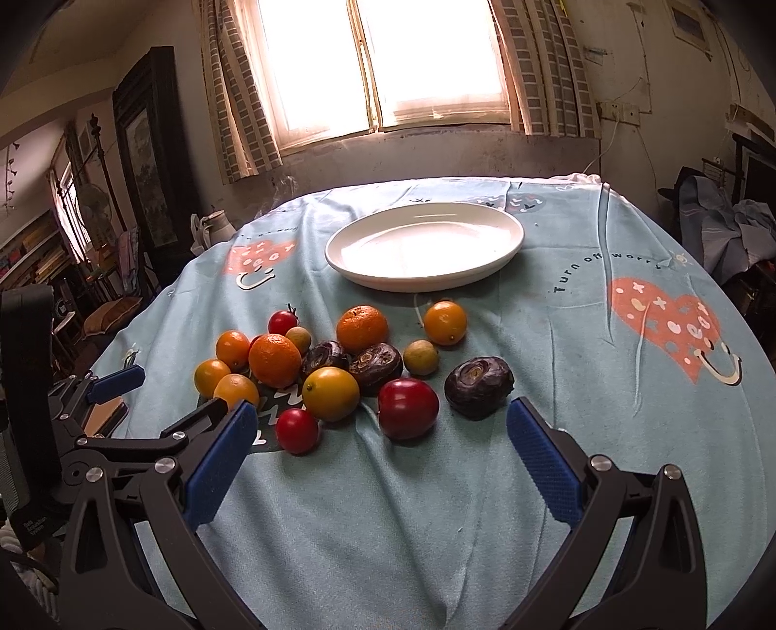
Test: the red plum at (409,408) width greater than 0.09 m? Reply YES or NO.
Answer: NO
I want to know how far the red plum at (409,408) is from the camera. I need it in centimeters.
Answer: Estimated at 17.0 cm.
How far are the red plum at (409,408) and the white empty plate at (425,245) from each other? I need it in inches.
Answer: Somewhere around 10.7 in.
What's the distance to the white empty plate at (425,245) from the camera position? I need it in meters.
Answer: The white empty plate at (425,245) sits about 0.394 m away.
